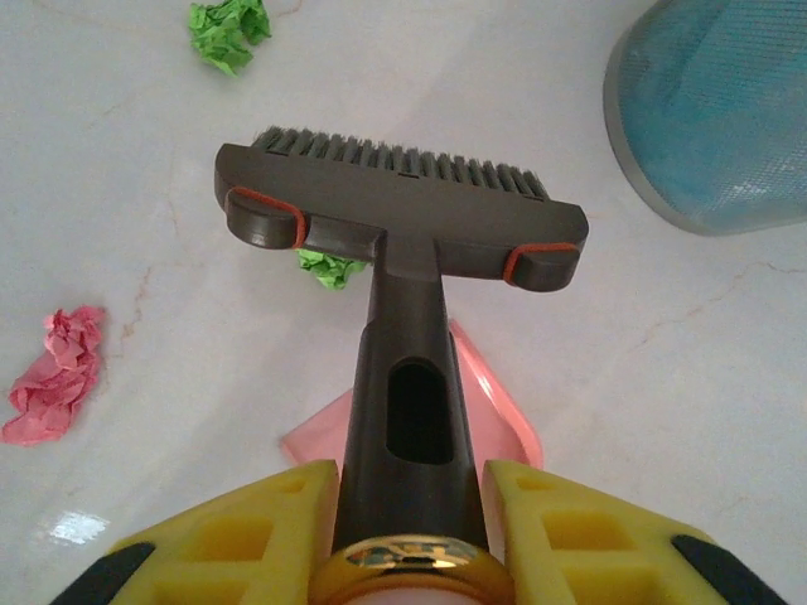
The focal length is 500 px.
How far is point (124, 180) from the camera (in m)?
0.306
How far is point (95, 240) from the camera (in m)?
0.298
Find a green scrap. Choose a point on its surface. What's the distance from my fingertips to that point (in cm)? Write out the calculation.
Where the fingertips would meet: at (412, 486), depth ≈ 9.4 cm
Green scrap: at (222, 25), depth ≈ 31.1 cm
Ahead = object depth − fingertip depth = 31.1 − 9.4 = 21.7 cm
Right of the fingertips ≈ -11.7 cm
Down from the fingertips ≈ -21.0 cm
Straight-line distance = √(ahead² + right² + down²) = √(21.7² + (-11.7)² + (-21.0)²) = 32.4 cm
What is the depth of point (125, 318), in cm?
29.9
